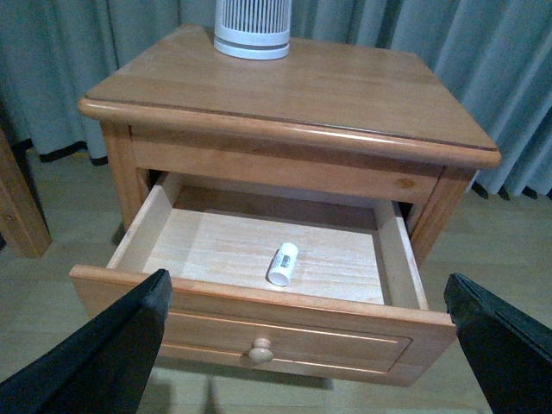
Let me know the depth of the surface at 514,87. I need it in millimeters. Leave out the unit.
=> 958
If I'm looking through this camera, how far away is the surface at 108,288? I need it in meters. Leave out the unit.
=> 0.319
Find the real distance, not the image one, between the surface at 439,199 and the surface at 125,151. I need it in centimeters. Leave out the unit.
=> 40.0
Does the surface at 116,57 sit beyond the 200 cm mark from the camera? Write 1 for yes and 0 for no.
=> 0
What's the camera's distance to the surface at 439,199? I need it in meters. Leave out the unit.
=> 0.440
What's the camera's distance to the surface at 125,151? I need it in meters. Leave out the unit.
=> 0.423
